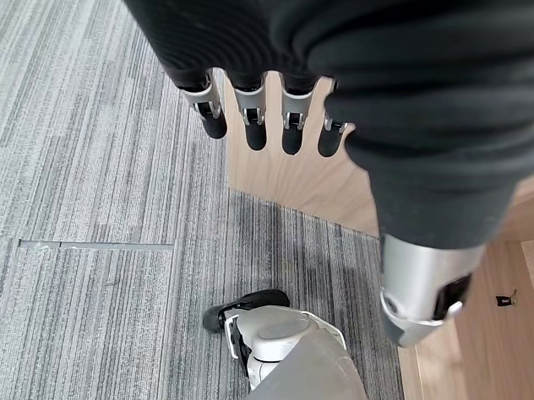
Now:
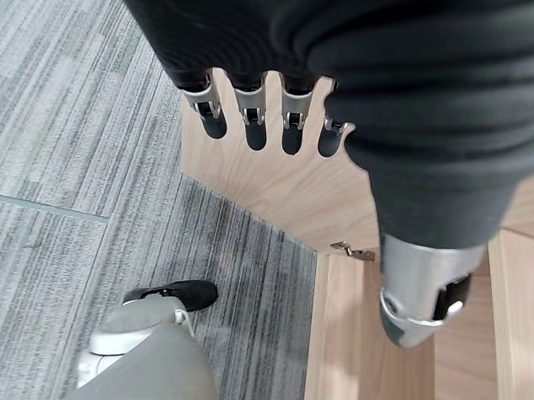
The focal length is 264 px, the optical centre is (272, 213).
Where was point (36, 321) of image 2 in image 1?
[129, 353]
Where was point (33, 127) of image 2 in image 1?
[92, 175]
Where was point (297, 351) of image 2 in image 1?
[385, 348]
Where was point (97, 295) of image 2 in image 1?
[178, 320]
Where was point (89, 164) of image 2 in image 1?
[146, 198]
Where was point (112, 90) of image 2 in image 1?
[151, 126]
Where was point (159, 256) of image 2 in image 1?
[225, 273]
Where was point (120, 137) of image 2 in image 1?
[167, 168]
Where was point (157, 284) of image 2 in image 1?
[229, 300]
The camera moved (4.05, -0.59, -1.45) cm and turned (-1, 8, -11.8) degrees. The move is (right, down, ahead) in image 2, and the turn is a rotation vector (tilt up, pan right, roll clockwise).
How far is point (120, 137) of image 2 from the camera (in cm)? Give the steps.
Match in image 1: (167, 168)
Lens distortion: small
Without the rotation = (167, 168) rotated by (1, -8, 11.8) degrees = (134, 134)
Shift in x = 134 - 120 = 14 px
Pixels from centre = 134 - 272 = -138 px
Depth = (focal length * move right - pixels from centre * move ahead) / shift = (264 * 4.05 - (-138) * (-1.45)) / 14 = (1069.2 - 200.1) / 14 = 869.1 / 14 = 62.1 cm
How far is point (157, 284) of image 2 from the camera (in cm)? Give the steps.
Match in image 1: (229, 300)
Lens distortion: small
Without the rotation = (229, 300) rotated by (1, -8, 11.8) degrees = (173, 283)
Shift in x = 173 - 157 = 16 px
Pixels from centre = 173 - 272 = -99 px
Depth = (focal length * move right - pixels from centre * move ahead) / shift = (264 * 4.05 - (-99) * (-1.45)) / 16 = (1069.2 - 143.55) / 16 = 925.65 / 16 = 57.9 cm
